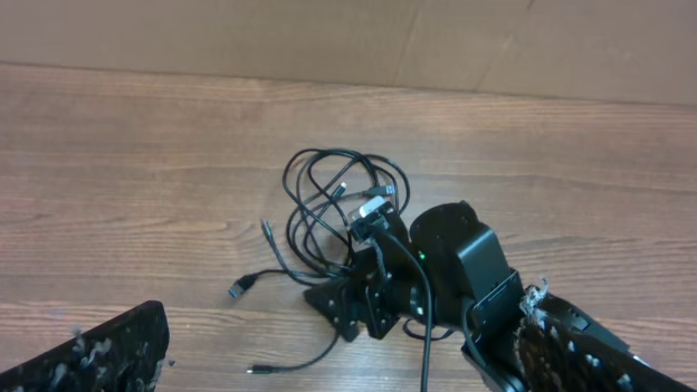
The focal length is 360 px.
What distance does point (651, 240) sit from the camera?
1.881 ft

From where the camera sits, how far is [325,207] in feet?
1.808

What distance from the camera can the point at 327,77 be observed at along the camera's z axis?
617 millimetres

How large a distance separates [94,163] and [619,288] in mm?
820

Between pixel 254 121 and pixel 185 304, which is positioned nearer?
pixel 185 304

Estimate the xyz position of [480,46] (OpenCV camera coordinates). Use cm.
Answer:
(19.9, -22.5, 54.3)

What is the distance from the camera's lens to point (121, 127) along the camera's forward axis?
0.572 metres

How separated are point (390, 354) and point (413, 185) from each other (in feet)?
0.822

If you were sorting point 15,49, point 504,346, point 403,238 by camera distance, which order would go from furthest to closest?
point 15,49 > point 403,238 > point 504,346

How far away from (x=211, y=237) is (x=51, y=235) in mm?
223

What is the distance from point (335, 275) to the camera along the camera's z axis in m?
0.519

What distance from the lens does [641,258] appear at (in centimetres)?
56.2

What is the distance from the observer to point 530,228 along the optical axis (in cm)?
56.6

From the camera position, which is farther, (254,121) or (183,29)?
(254,121)

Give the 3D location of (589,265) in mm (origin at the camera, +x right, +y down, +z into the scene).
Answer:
(369, 106, 552)

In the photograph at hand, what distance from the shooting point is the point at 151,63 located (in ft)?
1.933

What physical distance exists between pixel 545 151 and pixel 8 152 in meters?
0.853

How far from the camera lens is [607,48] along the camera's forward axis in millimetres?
541

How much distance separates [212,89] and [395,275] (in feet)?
1.485

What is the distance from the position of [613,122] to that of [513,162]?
0.717ft

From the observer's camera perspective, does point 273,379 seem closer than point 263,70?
Yes

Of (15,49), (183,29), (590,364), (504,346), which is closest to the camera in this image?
(590,364)

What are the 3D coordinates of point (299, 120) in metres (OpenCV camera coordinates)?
(-0.080, -0.125, 0.599)
